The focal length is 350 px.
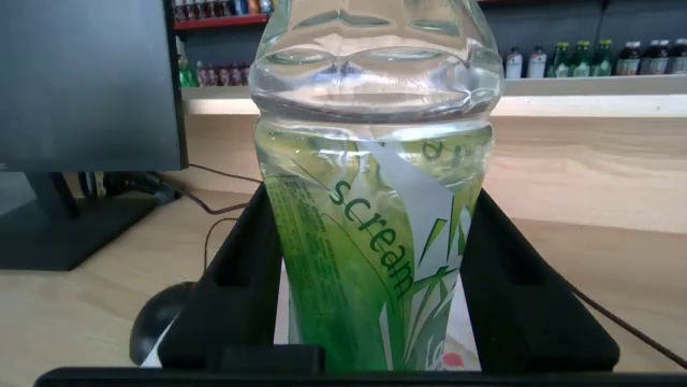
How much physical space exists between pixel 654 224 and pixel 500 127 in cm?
21.3

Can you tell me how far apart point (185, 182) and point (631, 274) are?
0.622 metres

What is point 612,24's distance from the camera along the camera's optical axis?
3.535 feet

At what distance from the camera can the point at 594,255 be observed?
1.254ft

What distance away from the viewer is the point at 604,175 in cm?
41.3

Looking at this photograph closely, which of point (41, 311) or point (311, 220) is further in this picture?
point (41, 311)

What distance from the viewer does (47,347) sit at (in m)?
0.306

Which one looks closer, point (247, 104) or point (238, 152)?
point (247, 104)

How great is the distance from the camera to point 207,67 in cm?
177.1

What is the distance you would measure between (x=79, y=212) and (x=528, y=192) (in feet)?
2.086

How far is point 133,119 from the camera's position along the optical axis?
40.8 centimetres

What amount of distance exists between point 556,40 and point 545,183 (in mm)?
901

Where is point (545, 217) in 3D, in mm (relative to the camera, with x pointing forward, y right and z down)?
(450, 259, 32)

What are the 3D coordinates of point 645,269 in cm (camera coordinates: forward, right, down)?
(35.7, 30.7, 7.7)

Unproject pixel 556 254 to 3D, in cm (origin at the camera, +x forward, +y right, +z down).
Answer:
(38.7, 23.5, 6.7)

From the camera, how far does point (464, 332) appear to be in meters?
0.282

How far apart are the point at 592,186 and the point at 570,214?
42 mm

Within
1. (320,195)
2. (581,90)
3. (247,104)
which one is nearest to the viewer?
(320,195)

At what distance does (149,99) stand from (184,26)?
155.4cm

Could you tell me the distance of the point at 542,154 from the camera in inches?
16.64

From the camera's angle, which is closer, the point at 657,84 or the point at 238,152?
the point at 657,84

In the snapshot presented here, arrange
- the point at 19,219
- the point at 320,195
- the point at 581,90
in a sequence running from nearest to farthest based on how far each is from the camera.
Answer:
1. the point at 320,195
2. the point at 581,90
3. the point at 19,219

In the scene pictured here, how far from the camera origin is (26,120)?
431mm
